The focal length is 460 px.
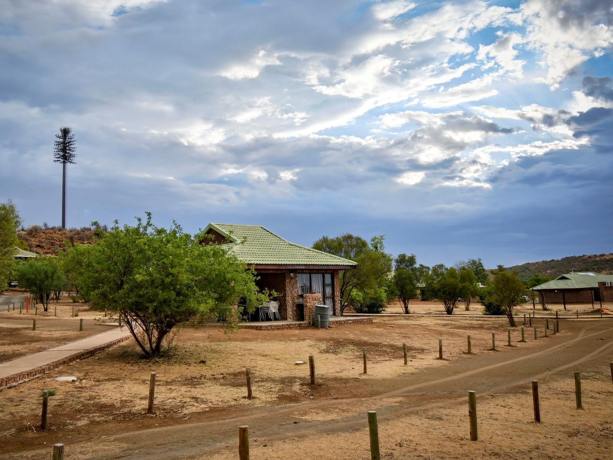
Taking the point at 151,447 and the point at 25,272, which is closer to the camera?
the point at 151,447

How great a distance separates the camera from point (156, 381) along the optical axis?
467 inches

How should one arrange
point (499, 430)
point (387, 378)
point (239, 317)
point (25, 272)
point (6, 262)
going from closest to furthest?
point (499, 430) < point (387, 378) < point (239, 317) < point (6, 262) < point (25, 272)

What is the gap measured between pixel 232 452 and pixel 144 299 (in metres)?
7.52

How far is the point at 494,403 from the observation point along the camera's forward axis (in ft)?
35.4

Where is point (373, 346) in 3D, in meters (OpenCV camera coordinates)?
(2.86, 4.95, 19.47)

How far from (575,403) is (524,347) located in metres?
11.0

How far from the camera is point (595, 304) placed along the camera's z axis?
52.5 m

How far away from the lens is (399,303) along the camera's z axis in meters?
65.7

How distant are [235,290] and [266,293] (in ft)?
5.78

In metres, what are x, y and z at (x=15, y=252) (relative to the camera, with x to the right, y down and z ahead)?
(-18.94, 1.48, 29.80)

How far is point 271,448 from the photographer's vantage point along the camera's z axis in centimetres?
736

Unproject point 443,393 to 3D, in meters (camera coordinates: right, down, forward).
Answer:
(3.50, 4.17, 11.69)

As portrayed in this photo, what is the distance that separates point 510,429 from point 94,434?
25.5 feet

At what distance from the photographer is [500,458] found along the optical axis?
743cm

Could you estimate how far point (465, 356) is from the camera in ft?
59.5

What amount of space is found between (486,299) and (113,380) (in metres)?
28.2

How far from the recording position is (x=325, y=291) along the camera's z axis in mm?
28375

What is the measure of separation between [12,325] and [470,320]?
30314mm

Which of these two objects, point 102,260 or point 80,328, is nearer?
point 102,260

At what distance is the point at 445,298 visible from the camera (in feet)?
148

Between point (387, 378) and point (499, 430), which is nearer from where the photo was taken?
point (499, 430)

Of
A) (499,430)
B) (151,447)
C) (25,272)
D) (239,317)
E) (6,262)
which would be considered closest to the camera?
(151,447)
